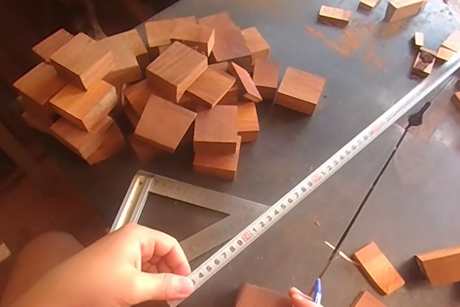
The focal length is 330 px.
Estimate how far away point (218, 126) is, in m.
0.422
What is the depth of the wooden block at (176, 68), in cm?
44.5
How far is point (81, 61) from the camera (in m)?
0.402
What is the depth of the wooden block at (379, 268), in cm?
39.0
